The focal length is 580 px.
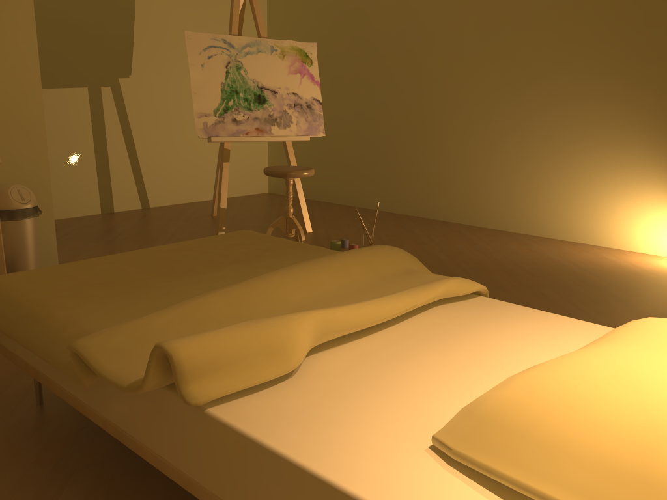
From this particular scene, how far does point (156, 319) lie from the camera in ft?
4.39

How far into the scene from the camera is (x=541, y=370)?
101 centimetres

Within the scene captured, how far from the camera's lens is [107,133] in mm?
5014

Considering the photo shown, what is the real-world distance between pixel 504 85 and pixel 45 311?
3.98m

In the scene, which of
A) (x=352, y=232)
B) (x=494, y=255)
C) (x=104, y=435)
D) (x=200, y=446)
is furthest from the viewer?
(x=352, y=232)

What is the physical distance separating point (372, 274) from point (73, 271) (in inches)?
38.2

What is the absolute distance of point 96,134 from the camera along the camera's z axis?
195 inches

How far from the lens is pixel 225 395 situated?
1175 mm

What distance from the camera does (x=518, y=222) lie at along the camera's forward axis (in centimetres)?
467

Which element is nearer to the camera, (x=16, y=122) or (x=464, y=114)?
(x=16, y=122)

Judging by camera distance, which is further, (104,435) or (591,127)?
(591,127)

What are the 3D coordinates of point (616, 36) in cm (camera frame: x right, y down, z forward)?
(195, -147, 399)

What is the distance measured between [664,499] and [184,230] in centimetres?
413

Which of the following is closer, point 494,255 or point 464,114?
point 494,255

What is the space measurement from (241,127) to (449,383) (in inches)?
127

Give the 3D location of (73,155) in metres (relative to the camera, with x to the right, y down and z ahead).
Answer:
(-2.17, -0.79, 4.83)

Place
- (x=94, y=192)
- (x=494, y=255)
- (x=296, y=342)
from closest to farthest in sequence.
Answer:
(x=296, y=342) < (x=494, y=255) < (x=94, y=192)

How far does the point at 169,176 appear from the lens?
219 inches

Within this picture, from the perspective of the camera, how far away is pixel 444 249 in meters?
4.08

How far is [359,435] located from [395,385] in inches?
8.4

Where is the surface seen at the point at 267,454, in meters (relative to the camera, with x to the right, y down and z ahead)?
(-0.12, 0.36, 1.01)

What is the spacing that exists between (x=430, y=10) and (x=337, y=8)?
40.8 inches

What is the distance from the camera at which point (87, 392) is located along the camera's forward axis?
4.79ft
